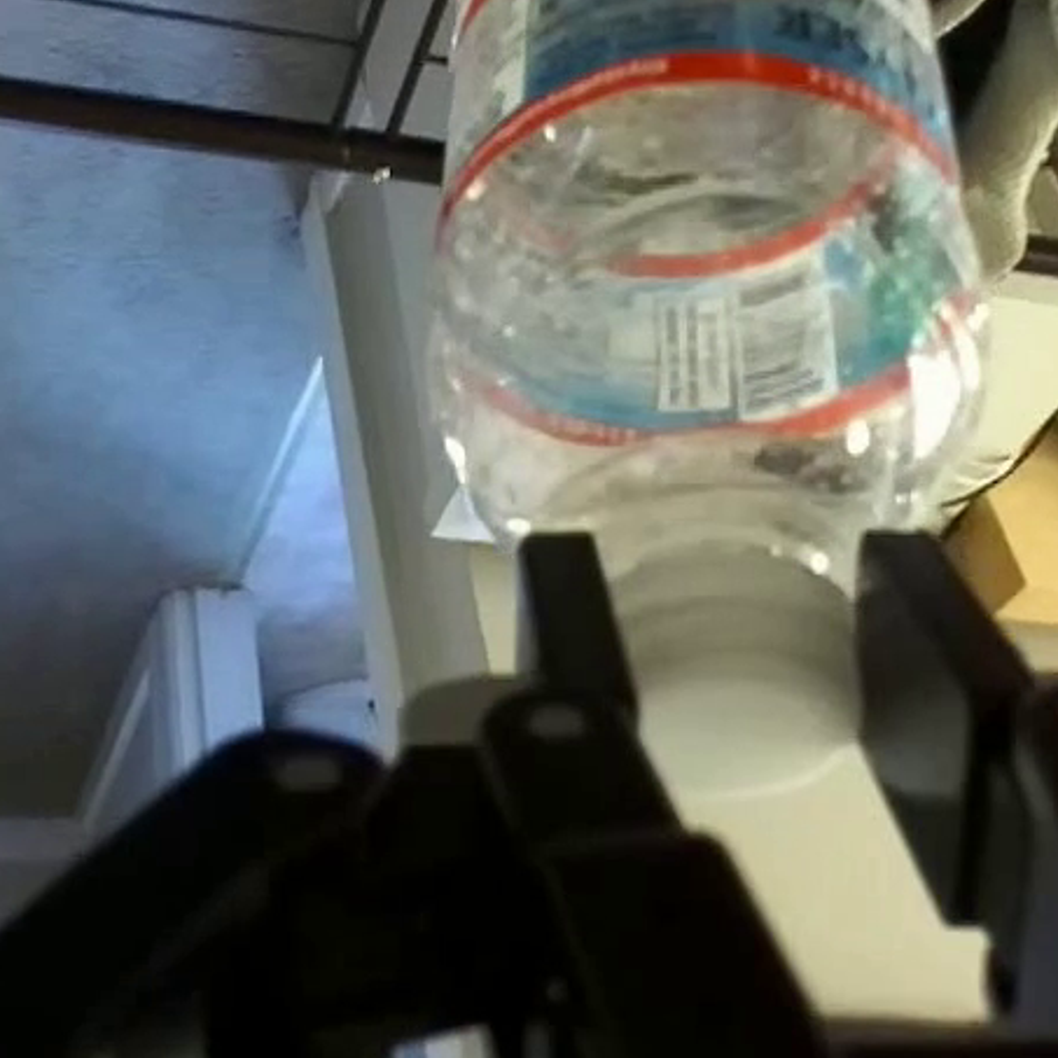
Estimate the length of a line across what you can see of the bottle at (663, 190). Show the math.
Actual size: about 5.9 cm
Edge pixels: (444, 190), (956, 190)
Size in the image = 956 - 444 = 512 px
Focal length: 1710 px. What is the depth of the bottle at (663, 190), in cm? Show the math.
Distance = focal length * actual size / size in the image = 1710 * 5.9 / 512 = 19.7 cm
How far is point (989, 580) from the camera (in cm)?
156.4
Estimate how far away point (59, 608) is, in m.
2.822
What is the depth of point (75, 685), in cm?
304.1
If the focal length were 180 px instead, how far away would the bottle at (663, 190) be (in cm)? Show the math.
Distance = focal length * actual size / size in the image = 180 * 5.9 / 512 = 2.1 cm
